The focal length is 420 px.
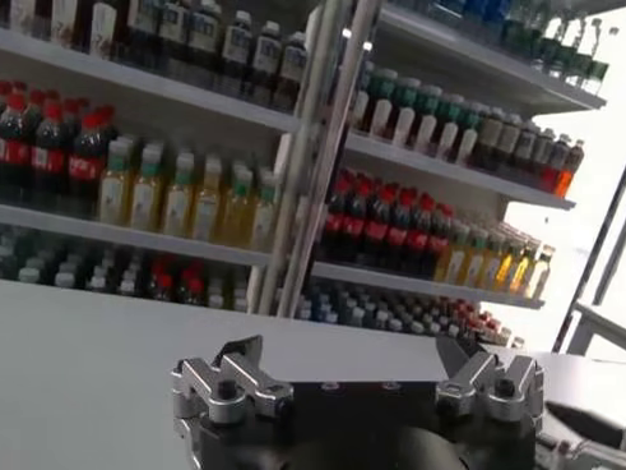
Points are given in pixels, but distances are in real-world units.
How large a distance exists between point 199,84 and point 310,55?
0.29 meters

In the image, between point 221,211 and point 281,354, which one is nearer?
point 281,354

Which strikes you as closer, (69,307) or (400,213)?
(69,307)

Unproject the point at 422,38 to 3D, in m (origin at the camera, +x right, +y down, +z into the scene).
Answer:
(0.293, -0.521, 1.115)

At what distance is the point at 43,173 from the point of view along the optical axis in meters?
0.95

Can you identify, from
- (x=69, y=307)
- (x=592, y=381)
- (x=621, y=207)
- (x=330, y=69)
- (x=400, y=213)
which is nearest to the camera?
(x=69, y=307)

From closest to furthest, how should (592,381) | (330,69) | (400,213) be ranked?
(592,381)
(330,69)
(400,213)

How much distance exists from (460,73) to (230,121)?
751mm

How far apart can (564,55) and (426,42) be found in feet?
1.66

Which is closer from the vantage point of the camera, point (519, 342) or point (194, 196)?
point (194, 196)

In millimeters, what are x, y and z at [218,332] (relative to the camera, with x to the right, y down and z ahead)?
(-115, 119, 515)

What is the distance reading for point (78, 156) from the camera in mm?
957

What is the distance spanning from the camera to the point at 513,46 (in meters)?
1.25

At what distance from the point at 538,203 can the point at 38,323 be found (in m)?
1.38

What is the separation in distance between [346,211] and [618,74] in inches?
64.30

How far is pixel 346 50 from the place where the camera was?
0.93 m

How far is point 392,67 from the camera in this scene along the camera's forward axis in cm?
134.7

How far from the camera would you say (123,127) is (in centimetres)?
124.7

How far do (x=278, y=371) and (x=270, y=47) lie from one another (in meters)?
0.83

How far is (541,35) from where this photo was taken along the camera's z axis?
1255 mm

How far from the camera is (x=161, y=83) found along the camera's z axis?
954mm

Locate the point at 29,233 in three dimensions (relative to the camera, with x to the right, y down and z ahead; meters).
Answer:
(-0.750, -0.005, 1.133)

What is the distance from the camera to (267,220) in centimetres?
110.3
